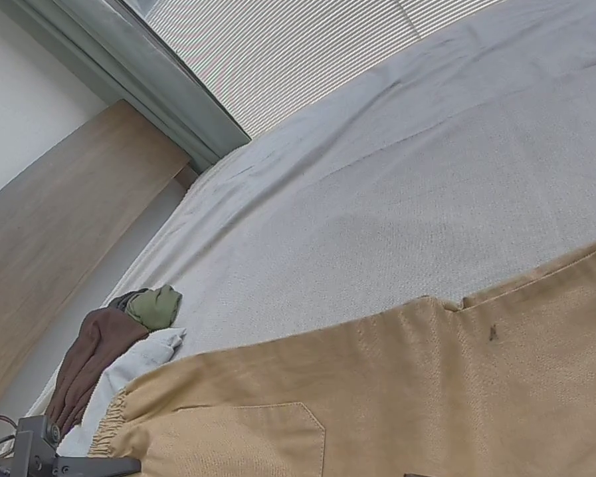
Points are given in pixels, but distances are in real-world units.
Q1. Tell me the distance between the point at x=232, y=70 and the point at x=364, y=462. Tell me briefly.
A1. ~137.8 cm

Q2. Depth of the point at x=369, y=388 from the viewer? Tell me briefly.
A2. Roughly 19.1 cm from the viewpoint.

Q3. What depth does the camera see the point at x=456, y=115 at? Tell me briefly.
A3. Approximately 43.2 cm.

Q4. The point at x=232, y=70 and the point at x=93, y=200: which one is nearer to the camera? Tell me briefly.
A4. The point at x=93, y=200, it seems.

